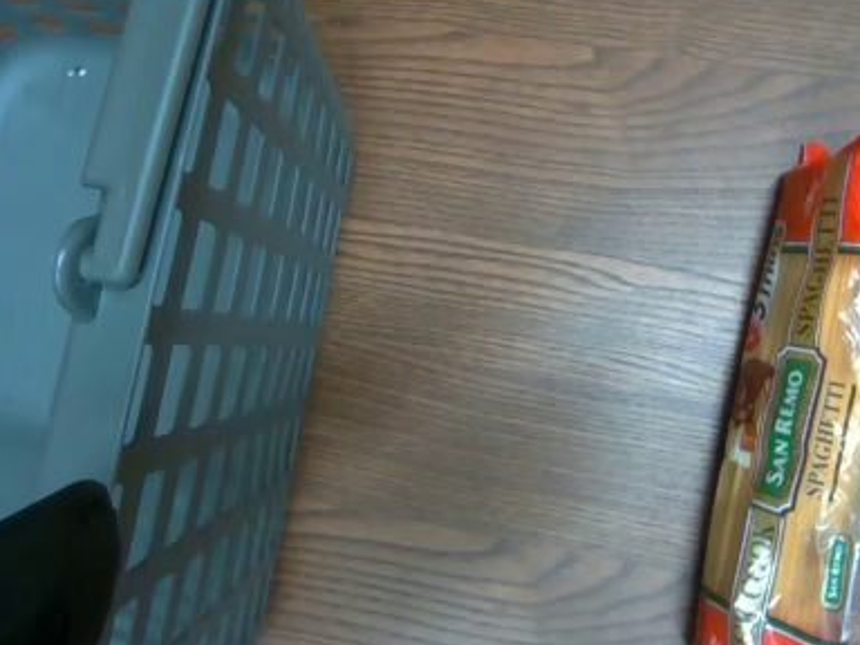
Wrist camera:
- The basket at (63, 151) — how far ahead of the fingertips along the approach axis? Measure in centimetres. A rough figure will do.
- 34 centimetres
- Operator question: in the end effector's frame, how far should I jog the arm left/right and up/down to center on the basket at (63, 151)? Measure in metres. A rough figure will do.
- 0.25 metres to the left, 0.06 metres down
